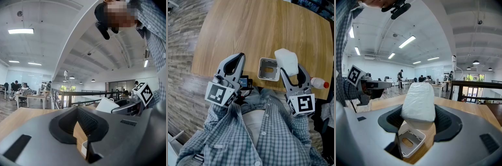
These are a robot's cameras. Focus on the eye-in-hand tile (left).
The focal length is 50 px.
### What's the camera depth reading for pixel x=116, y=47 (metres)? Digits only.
2.34

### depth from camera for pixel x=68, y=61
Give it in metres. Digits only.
4.25

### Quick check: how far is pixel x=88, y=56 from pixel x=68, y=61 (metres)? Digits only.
1.88

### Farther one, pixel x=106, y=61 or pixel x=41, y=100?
pixel x=106, y=61

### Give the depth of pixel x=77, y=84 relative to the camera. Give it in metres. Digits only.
6.21

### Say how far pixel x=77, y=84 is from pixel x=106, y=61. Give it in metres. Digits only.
4.22

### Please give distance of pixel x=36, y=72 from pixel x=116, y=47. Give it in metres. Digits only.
6.74

